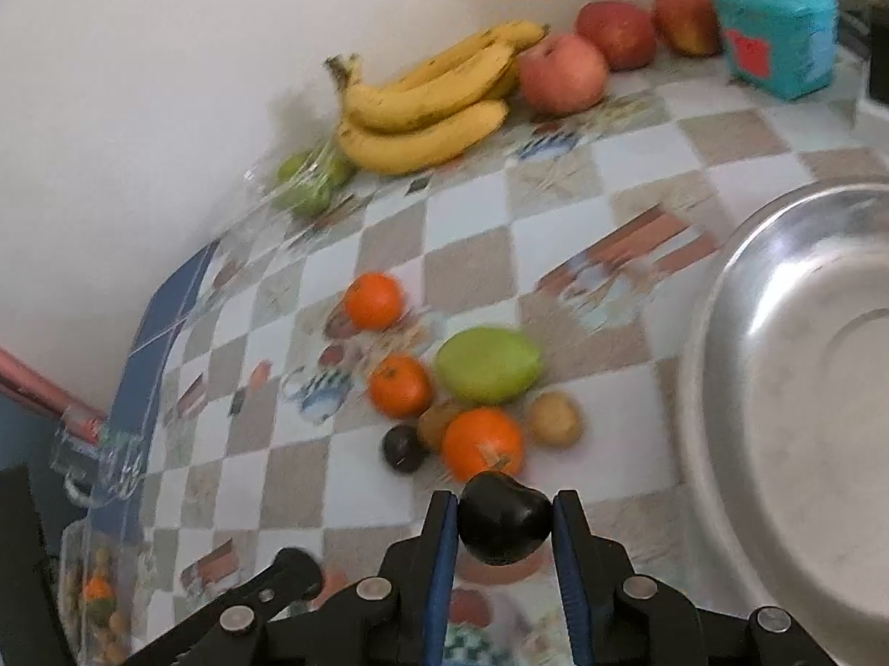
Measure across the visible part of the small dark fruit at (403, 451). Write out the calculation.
True span ≈ 2.6 cm
Endpoints: (390, 428), (415, 471)
Span in pixels = sqrt((415 - 390)^2 + (471 - 428)^2) = 50 px
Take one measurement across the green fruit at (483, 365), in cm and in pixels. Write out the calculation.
True span ≈ 5.2 cm
Endpoints: (434, 365), (541, 365)
Span in pixels = 541 - 434 = 107 px
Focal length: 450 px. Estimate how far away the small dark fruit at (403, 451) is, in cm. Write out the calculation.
Depth = focal length * true span / span in pixels = 450 * 2.6 / 50 = 23.4 cm
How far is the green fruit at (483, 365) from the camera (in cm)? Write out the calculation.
Depth = focal length * true span / span in pixels = 450 * 5.2 / 107 = 21.9 cm
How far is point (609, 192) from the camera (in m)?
0.26
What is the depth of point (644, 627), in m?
0.07
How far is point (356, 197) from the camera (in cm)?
40.3
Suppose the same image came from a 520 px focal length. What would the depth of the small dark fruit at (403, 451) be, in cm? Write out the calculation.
Depth = focal length * true span / span in pixels = 520 * 2.6 / 50 = 27.0 cm
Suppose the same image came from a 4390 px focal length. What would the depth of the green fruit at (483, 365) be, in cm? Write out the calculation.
Depth = focal length * true span / span in pixels = 4390 * 5.2 / 107 = 213.3 cm
